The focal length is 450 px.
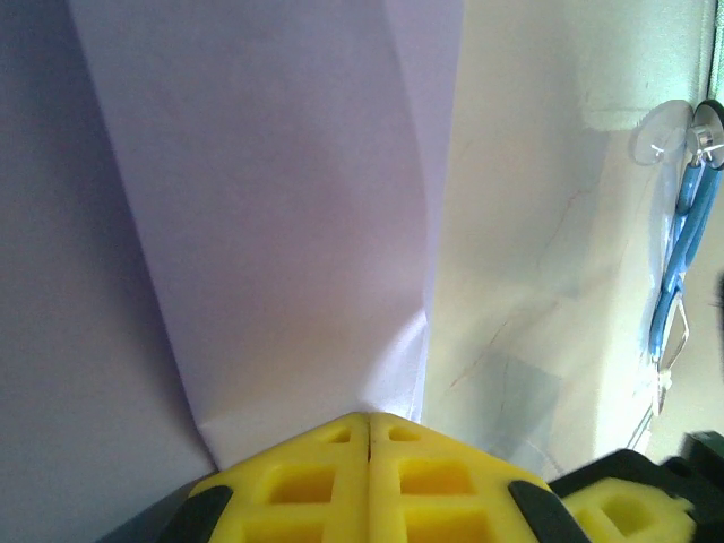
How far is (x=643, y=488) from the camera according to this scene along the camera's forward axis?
11.7cm

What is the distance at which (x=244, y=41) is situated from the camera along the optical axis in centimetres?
5.6

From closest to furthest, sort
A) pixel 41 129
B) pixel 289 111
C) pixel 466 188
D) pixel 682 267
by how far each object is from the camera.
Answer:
pixel 41 129
pixel 289 111
pixel 466 188
pixel 682 267

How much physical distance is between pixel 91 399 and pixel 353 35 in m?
0.06

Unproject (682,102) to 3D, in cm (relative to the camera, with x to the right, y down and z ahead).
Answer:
(19.1, -10.1, 26.3)

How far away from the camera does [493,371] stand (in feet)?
0.47

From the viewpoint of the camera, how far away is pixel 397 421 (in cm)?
8.4

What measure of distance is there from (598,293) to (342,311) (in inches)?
7.25

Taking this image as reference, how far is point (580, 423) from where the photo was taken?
10.35 inches

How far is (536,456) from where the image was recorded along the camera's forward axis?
0.682ft

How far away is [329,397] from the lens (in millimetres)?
85

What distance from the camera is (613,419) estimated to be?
34.8 centimetres

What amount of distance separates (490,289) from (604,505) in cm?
6.4

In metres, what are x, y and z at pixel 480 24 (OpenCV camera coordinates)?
(0.025, -0.052, 0.093)

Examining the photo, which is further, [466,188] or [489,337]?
[489,337]

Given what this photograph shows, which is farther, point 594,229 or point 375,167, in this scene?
point 594,229

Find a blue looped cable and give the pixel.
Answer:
(679,250)

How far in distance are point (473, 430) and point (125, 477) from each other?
110mm
